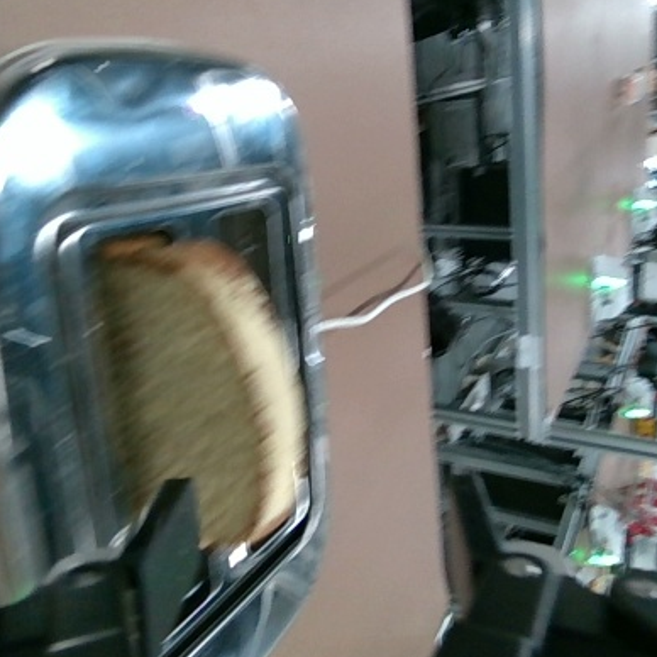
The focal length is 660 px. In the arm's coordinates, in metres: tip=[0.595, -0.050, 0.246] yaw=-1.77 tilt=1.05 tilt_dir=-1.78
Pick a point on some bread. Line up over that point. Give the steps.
Bread: at (205, 410)
Going straight down, the gripper lands at: (120, 447)
Error right in the image ≈ 0.013 m
Error up in the image ≈ 0.012 m
Image right, in the arm's axes = (cos(yaw), sin(yaw)) = (cos(-1.77), sin(-1.77)) = (-0.198, -0.980)
Image up, in the arm's axes = (-sin(yaw), cos(yaw)) = (0.980, -0.198)
Move = error right × image right + error up × image up = 0.013 × (-0.198, -0.980) + 0.012 × (0.980, -0.198) = (0.009, -0.015) m
Target = tip + move = (0.595, -0.050) + (0.009, -0.015) = (0.604, -0.065) m
Distance to move = √(0.009² + (-0.015)²) = 0.017 m
Already lined up (within 0.02 m)? 0.017 < 0.02, so yes
